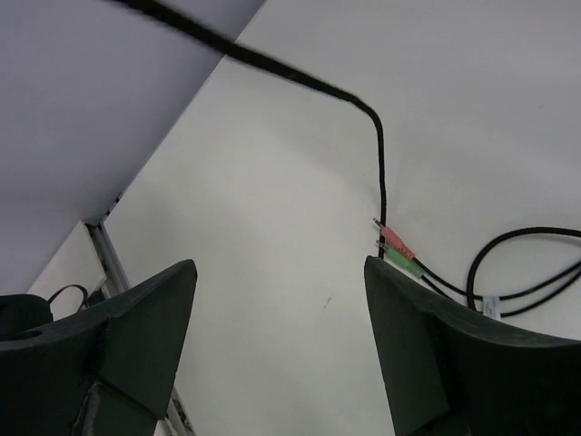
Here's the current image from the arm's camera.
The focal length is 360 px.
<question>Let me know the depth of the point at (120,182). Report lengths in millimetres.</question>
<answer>667mm.</answer>
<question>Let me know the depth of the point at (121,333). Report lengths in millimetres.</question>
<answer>86mm.</answer>
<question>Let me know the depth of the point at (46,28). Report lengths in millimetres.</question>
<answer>500mm.</answer>
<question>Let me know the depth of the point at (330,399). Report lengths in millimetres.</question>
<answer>287mm.</answer>
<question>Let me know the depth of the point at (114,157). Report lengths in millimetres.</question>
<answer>639mm.</answer>
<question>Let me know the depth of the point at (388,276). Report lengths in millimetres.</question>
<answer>120mm.</answer>
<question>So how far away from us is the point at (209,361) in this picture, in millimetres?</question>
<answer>372mm.</answer>
